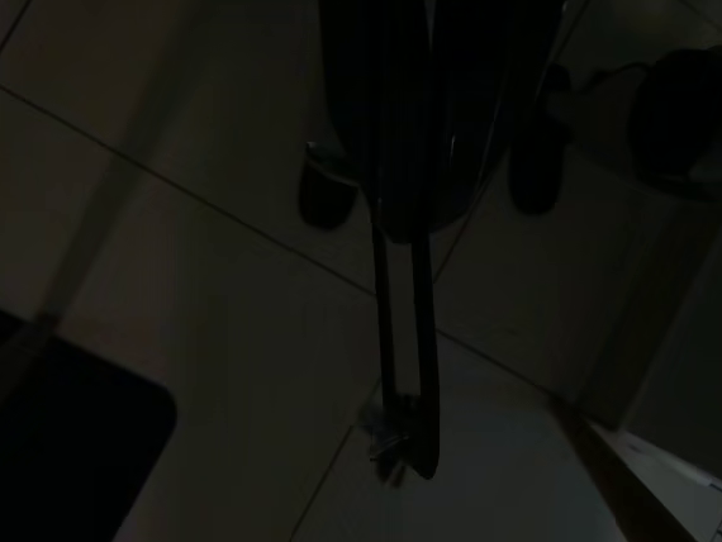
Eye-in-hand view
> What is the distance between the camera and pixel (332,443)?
68.2 cm
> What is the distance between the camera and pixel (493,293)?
67.1 cm
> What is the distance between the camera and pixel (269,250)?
69.2 cm
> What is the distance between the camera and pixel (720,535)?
73.3 cm
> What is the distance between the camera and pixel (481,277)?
67.1 cm
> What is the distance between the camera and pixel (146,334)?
69.6 cm
